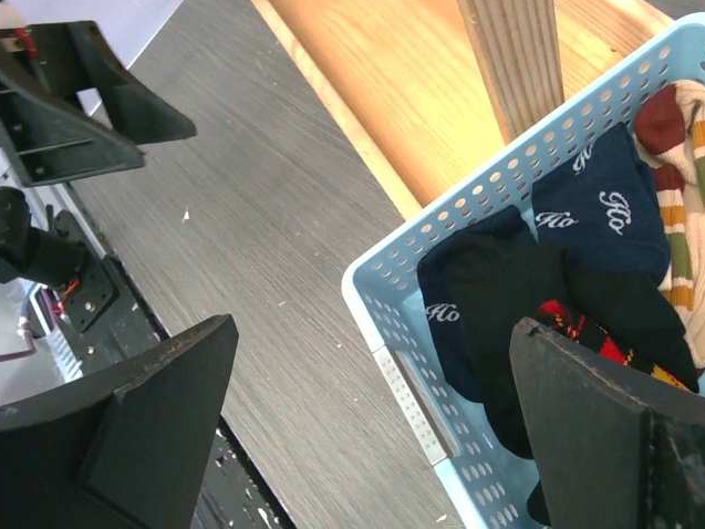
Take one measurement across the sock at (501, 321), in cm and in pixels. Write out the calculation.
Real span ≈ 12.4 cm
Edges: (487, 417), (513, 242)
Span in the image = √((513 - 487)² + (417 - 242)²) = 177 px
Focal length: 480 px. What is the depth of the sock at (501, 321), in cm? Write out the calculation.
Distance = focal length × real span / span in the image = 480 × 12.4 / 177 = 33.6 cm
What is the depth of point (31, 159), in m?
0.33
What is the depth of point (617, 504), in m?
0.08
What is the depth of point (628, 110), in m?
0.34
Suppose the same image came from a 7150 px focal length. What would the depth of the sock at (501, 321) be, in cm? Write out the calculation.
Distance = focal length × real span / span in the image = 7150 × 12.4 / 177 = 500.9 cm
